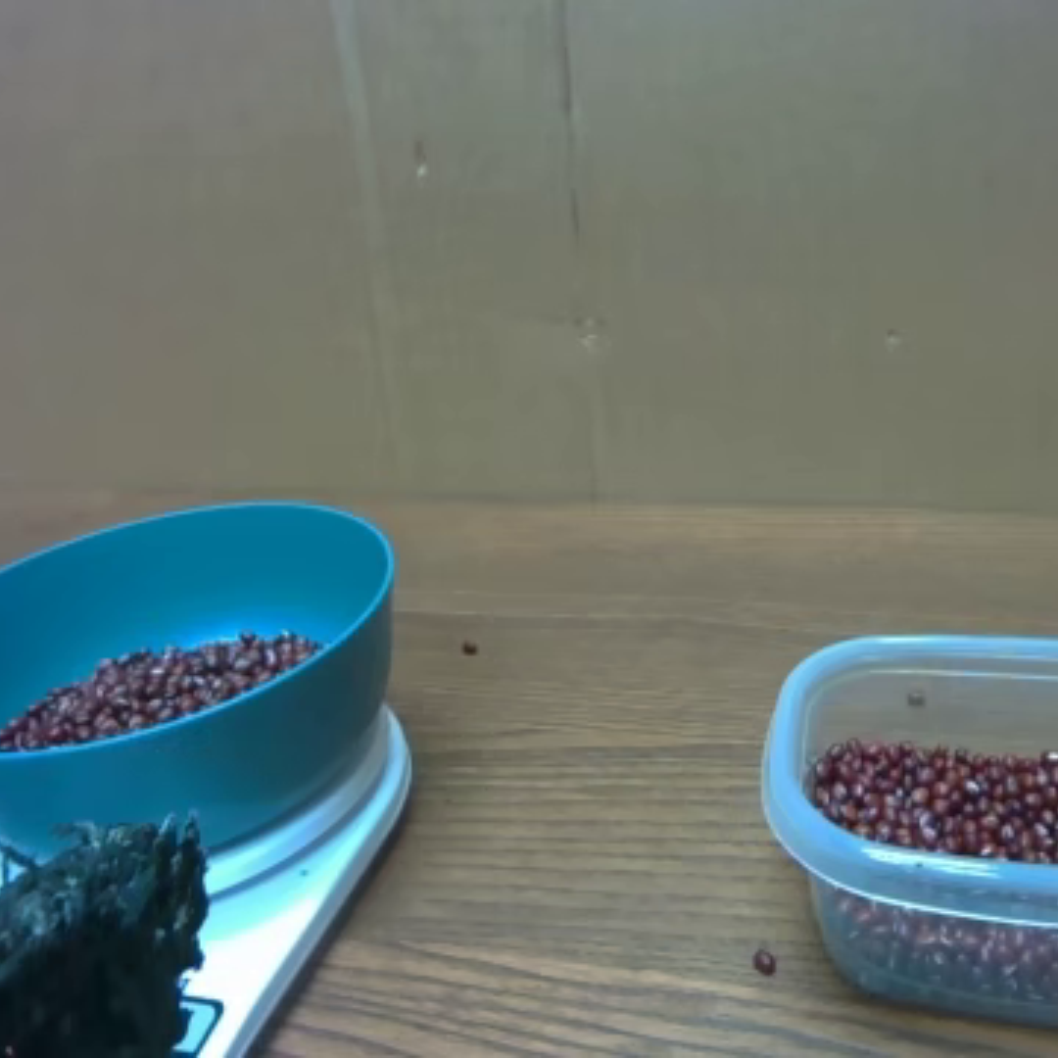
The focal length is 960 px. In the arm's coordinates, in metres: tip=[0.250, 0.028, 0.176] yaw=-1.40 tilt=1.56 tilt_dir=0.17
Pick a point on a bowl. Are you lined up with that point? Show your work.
Bowl: pixel (183, 577)
Spot straight below the gripper: below the image
Gap right in the image ≈ -0.215 m
Gap up in the image ≈ 0.284 m
Image right, in the arm's axes = (cos(yaw), sin(yaw)) = (cos(-1.40), sin(-1.40)) = (0.170, -0.985)
Image up, in the arm's axes = (-sin(yaw), cos(yaw)) = (0.985, 0.170)
Move = gap right × image right + gap up × image up = -0.215 × (0.170, -0.985) + 0.284 × (0.985, 0.170) = (0.243, 0.260) m
New position = tip + move = (0.250, 0.028) + (0.243, 0.260) = (0.493, 0.288) m
Length of the move = √(0.243² + 0.260²) = 0.356 m
Lined up (within 0.02 m)? 0.356 ≥ 0.02, so no
